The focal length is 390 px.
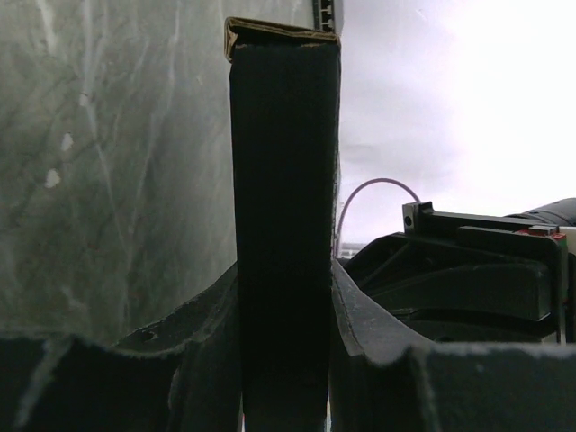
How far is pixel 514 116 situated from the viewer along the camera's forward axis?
0.656m

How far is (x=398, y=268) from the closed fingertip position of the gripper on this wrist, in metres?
0.084

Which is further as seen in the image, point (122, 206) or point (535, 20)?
point (535, 20)

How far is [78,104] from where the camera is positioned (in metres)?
0.107

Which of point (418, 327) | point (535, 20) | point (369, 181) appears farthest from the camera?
point (369, 181)

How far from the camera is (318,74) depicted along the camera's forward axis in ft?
0.273

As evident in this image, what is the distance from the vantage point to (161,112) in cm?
14.7

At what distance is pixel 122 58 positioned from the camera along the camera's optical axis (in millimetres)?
124

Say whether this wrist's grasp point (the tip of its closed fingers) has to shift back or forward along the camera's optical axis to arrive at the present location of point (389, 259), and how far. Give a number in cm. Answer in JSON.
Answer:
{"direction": "forward", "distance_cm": 6.3}

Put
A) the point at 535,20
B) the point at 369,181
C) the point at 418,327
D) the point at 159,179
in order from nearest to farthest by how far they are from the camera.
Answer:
1. the point at 159,179
2. the point at 418,327
3. the point at 535,20
4. the point at 369,181

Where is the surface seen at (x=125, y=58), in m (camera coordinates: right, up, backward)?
(-0.051, 0.050, -0.125)

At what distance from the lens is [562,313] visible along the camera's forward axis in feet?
0.515

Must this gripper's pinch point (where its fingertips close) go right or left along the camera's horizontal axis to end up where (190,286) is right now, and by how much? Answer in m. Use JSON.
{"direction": "left", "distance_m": 0.045}

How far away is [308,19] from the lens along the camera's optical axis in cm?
41.9

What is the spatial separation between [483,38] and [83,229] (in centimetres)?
65.5

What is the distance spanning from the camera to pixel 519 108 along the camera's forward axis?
25.37 inches

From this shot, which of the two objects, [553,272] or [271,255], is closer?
[271,255]

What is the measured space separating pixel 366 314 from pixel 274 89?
55mm

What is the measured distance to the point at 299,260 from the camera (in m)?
0.099

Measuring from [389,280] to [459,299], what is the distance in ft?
0.130

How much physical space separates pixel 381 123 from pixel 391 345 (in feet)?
2.266

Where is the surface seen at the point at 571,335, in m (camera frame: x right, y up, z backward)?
(0.123, -0.052, -0.161)

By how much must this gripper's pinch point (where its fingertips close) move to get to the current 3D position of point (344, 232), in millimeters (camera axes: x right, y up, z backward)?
(129, -20, -737)

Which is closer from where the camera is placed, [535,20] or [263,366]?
[263,366]

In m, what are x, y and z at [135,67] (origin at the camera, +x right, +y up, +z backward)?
(-0.050, 0.049, -0.130)

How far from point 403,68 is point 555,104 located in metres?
0.265

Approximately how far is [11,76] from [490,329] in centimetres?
19.1
